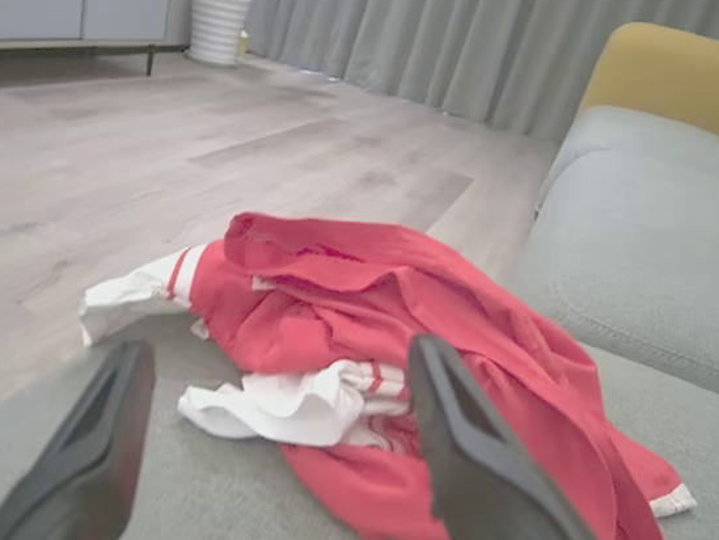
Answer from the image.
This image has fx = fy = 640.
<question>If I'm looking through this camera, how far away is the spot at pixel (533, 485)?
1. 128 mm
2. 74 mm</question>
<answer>2</answer>
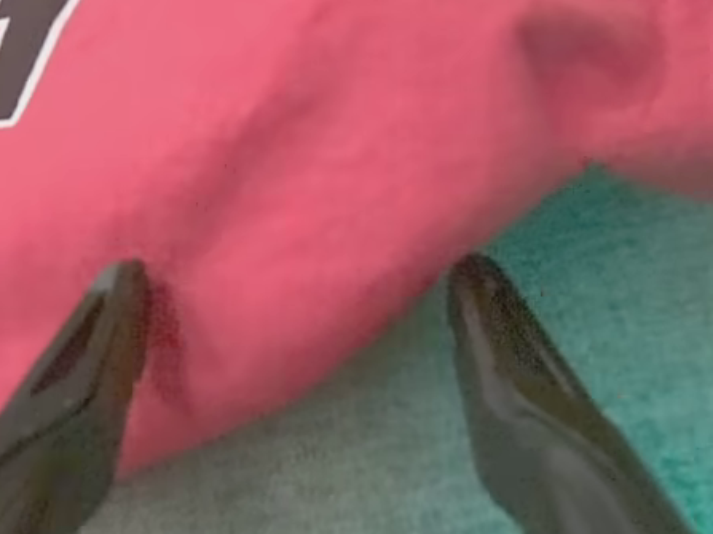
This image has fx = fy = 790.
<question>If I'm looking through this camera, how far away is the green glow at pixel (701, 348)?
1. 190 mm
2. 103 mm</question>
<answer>2</answer>
